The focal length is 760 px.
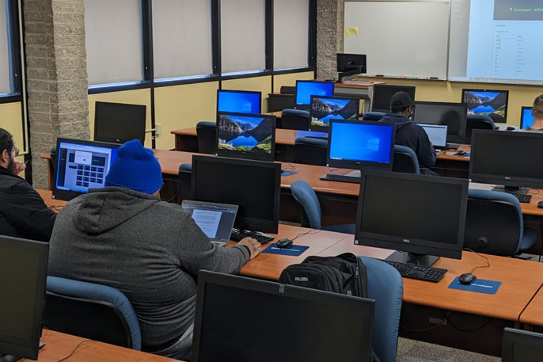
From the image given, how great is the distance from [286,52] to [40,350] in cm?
974

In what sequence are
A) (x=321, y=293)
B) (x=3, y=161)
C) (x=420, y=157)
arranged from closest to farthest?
(x=321, y=293), (x=3, y=161), (x=420, y=157)

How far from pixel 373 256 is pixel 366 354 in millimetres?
1898

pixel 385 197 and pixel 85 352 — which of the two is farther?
pixel 385 197

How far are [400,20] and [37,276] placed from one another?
34.1 feet

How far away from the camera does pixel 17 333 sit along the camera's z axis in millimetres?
2400

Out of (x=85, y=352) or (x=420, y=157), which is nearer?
(x=85, y=352)

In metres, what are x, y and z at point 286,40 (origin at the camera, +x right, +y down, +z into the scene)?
(0.22, -2.18, 11.90)

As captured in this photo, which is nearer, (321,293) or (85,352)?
(321,293)

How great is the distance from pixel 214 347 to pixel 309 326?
0.30m

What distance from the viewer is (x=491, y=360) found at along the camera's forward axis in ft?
14.1

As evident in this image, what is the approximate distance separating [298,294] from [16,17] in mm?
6061

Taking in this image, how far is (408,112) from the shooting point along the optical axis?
693 centimetres

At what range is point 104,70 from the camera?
8341 mm

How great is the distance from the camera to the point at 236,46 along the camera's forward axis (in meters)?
10.7

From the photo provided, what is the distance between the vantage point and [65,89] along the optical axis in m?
7.29

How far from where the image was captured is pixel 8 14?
7.21 meters

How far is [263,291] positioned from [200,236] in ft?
3.21

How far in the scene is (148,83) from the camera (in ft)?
29.4

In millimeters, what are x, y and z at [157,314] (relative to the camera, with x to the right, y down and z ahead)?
(-440, 518, 2930)

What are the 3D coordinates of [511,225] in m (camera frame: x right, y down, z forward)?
(1.42, 0.26, 4.53)

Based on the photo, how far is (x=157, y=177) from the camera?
10.2 ft

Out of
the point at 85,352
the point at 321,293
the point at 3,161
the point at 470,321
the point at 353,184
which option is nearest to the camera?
the point at 321,293
